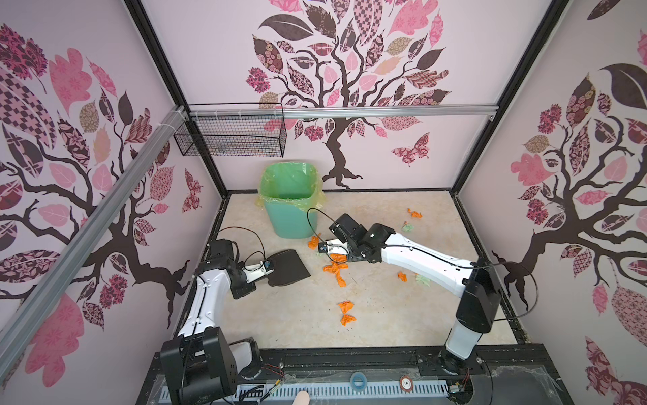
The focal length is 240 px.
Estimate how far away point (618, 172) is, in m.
0.574
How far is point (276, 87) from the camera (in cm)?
87.7
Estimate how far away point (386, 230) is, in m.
0.588
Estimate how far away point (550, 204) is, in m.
0.751
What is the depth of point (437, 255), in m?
0.512
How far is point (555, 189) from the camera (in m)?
0.733
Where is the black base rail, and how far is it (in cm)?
(282, 369), 74.5 cm
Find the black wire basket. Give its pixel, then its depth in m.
(265, 136), 0.819 m
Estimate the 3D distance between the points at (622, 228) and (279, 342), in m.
0.963
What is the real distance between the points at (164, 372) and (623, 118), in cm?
106.8
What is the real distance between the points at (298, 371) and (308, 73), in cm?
97.4
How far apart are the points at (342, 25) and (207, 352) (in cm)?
90.1
